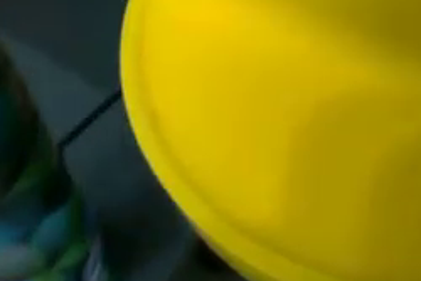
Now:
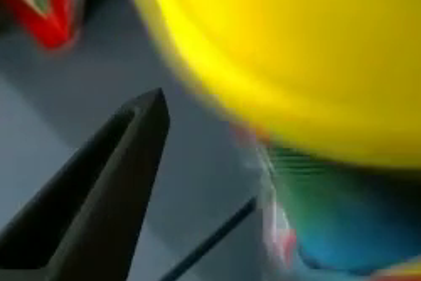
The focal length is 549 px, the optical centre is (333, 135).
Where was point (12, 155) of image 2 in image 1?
out of view
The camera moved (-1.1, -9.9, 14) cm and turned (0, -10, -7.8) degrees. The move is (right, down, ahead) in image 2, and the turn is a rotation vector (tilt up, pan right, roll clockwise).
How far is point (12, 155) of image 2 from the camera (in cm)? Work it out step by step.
In image 1: out of view, so can't triangulate
Estimated depth ~ 28.0 cm
